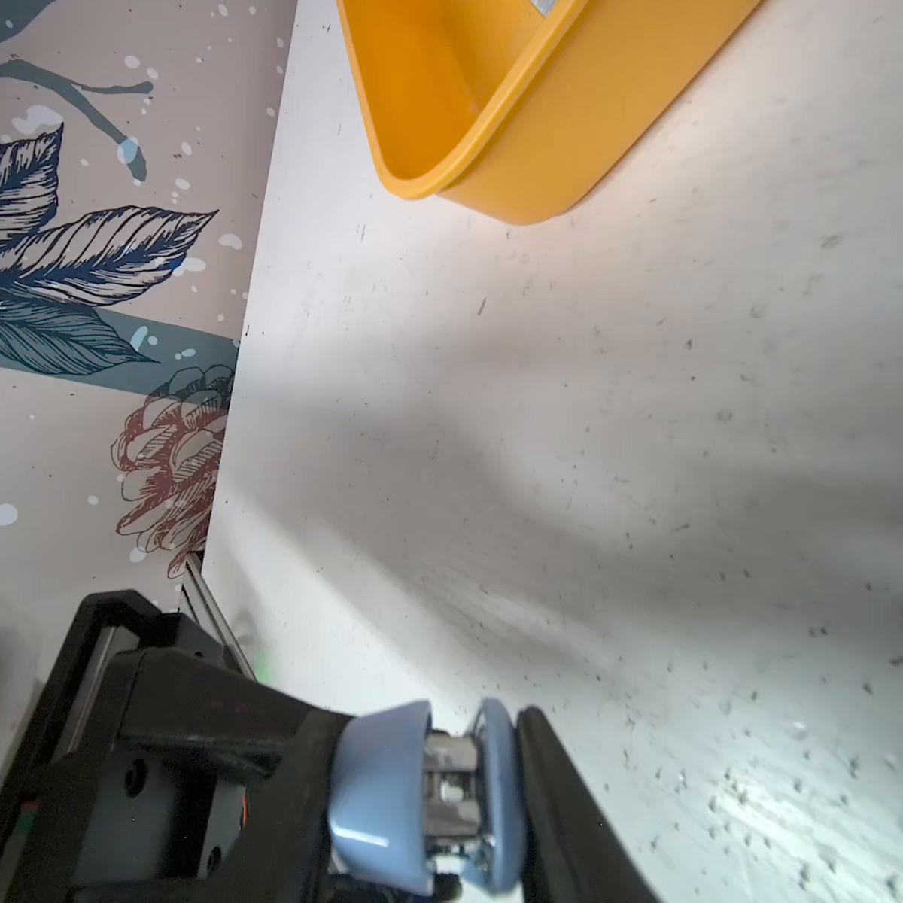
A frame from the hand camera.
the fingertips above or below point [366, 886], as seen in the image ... above
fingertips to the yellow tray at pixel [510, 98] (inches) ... 1.0 right, 4.1 up and 4.3 forward
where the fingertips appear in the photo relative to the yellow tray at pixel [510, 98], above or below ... below
